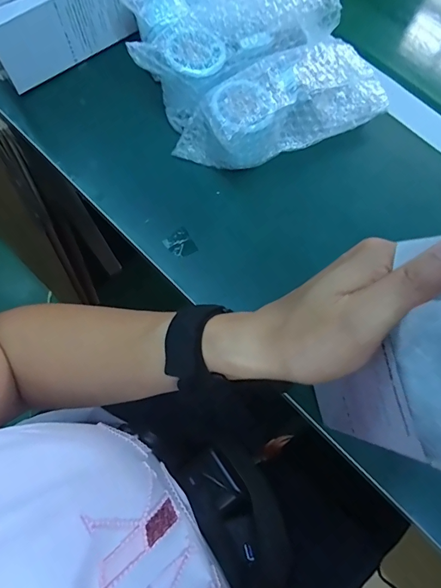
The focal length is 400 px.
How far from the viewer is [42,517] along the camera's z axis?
162mm

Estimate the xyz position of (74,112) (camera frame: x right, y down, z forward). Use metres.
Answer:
(-0.156, -0.193, 0.422)

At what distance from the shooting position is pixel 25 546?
15.2cm

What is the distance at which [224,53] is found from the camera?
1.205ft

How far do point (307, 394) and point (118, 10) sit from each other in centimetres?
43.6

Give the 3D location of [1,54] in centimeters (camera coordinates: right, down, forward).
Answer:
(-20.9, -22.9, 37.9)

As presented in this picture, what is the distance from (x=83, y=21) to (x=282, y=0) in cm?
20.1

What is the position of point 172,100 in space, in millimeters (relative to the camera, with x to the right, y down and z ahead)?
(-48, -194, 397)

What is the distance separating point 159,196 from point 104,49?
0.625 feet

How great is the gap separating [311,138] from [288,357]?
0.914 ft

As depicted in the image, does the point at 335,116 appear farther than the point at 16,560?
Yes

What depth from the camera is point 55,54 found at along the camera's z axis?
409 mm

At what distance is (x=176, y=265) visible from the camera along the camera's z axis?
374 millimetres

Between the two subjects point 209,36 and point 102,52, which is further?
point 102,52

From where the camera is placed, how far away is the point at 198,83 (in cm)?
37.0

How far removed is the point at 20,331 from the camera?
0.975 feet

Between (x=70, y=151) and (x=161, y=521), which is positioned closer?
(x=161, y=521)

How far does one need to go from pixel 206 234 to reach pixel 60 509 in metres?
0.265

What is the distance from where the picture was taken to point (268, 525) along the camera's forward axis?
0.418 metres

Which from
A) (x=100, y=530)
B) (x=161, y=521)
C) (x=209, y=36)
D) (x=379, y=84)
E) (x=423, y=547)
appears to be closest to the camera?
(x=100, y=530)

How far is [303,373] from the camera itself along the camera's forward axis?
0.202 meters

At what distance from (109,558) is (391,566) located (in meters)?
0.728

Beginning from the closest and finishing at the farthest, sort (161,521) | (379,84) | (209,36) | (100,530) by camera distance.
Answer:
(100,530)
(161,521)
(209,36)
(379,84)
